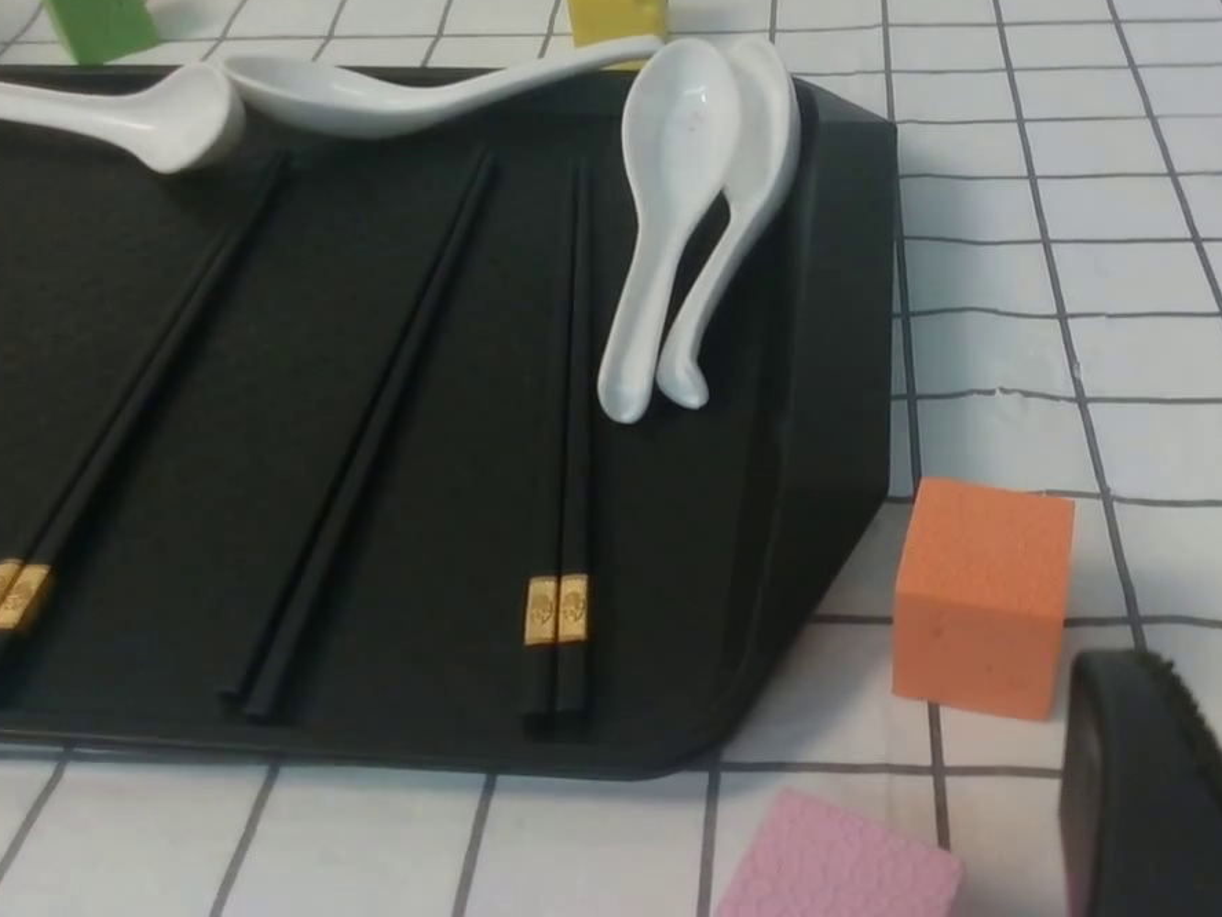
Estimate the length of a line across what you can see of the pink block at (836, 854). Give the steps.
Actual span ≈ 3.7 cm
Edge pixels: (745, 854), (952, 854)
Apparent span = 952 - 745 = 207 px
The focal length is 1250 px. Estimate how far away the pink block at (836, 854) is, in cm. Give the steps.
Depth = focal length * actual span / apparent span = 1250 * 3.7 / 207 = 22.3 cm
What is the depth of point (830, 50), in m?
0.540
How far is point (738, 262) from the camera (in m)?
0.387
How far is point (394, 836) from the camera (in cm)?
27.1
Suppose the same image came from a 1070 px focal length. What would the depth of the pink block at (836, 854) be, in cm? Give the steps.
Depth = focal length * actual span / apparent span = 1070 * 3.7 / 207 = 19.1 cm
